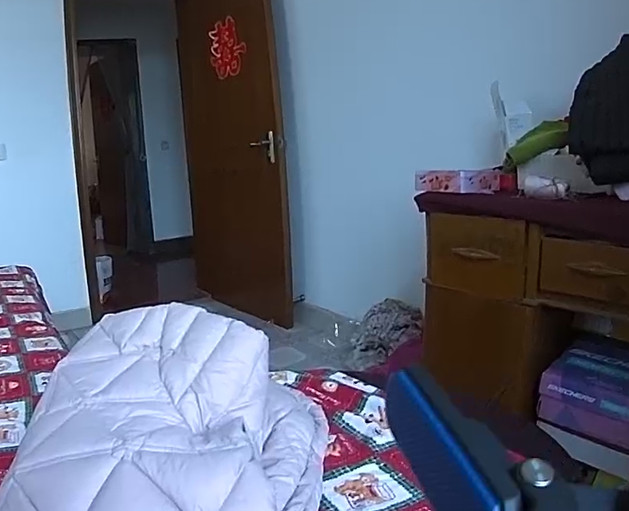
Is it point 251,305 or point 335,230 that's farther from the camera?
=> Point 251,305
Depth to point 62,258, please.
=> 2.29 m
Distance between point 278,326 and point 173,502 please
=> 2.06 m
